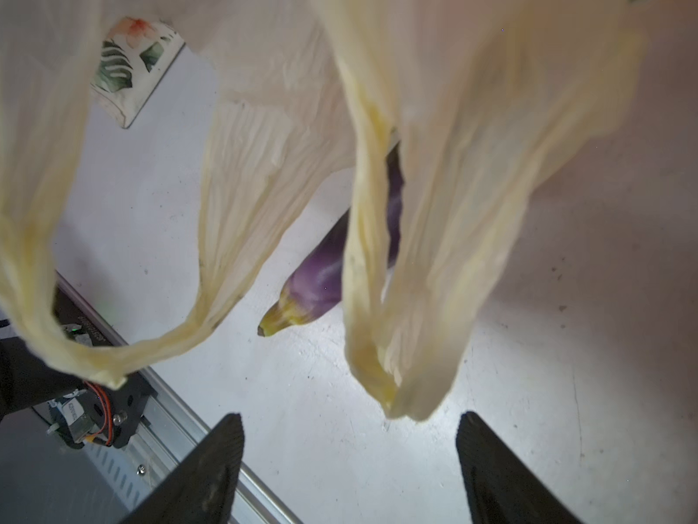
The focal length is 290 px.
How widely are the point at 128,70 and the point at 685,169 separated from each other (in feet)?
1.375

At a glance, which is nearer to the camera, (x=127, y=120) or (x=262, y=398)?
(x=262, y=398)

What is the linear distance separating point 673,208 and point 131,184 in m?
0.409

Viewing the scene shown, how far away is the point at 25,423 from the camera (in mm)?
361

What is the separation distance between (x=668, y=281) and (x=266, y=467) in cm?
28.1

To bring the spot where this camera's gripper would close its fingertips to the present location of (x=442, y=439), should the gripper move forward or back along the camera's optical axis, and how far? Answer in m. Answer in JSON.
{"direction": "forward", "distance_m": 0.091}

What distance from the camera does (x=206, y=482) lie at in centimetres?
7.2

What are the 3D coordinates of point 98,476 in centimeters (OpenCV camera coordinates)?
(-26.3, 21.1, 30.8)

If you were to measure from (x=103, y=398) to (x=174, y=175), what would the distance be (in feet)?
0.707

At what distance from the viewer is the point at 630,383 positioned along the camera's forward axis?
0.151m

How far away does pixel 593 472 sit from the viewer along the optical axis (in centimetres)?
15.7

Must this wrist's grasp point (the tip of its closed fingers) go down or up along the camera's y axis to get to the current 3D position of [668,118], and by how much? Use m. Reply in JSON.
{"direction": "up", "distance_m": 0.117}

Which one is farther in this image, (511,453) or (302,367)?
(302,367)

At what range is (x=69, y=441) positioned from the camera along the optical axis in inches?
12.75

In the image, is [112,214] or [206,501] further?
[112,214]

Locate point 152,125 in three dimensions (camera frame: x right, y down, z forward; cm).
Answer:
(-19.0, -12.3, 28.3)

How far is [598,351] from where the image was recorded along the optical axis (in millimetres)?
156

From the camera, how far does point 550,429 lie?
0.164 meters

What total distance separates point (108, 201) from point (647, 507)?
468mm

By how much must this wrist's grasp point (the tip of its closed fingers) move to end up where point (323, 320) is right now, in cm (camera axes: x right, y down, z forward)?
(-1.8, -1.0, 12.2)

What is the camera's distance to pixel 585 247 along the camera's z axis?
15.8cm

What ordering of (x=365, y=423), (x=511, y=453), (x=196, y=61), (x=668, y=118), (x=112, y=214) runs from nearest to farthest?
(x=511, y=453) → (x=668, y=118) → (x=365, y=423) → (x=196, y=61) → (x=112, y=214)

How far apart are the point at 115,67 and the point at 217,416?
31.9 cm

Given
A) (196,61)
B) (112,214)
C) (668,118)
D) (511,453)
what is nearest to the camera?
(511,453)

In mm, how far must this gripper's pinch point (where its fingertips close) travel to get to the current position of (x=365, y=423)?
123

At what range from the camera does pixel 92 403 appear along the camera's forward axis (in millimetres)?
297

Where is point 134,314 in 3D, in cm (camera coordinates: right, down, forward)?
(-21.4, 4.9, 29.3)
